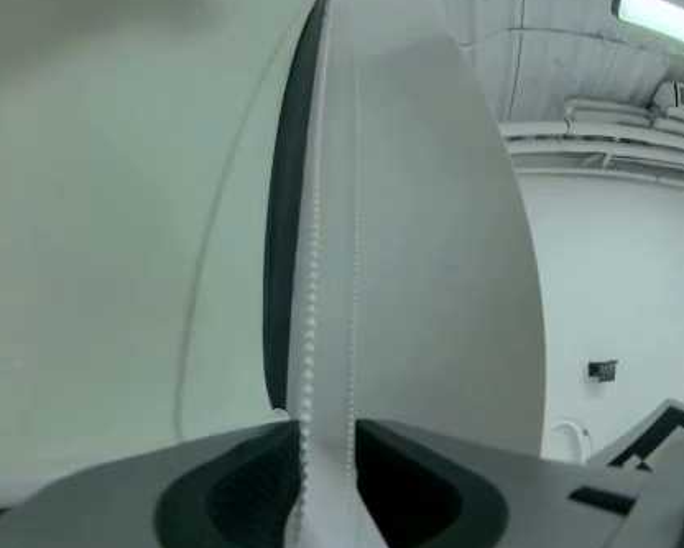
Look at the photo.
What's the distance from my viewpoint to the surface at x=369, y=404? Use millimetres. Leave out the unit. -> 201
For this image, determine the depth of the surface at x=503, y=147. Use millimetres. Leave out the unit. -> 224
If I'm looking through this camera, how far away is the surface at x=362, y=377? Use millimetres. Leave out the unit. -> 211
Judging from the image, how far is the surface at x=503, y=147 from the surface at x=258, y=389? Use millimetres. Leave out the unit. -> 342
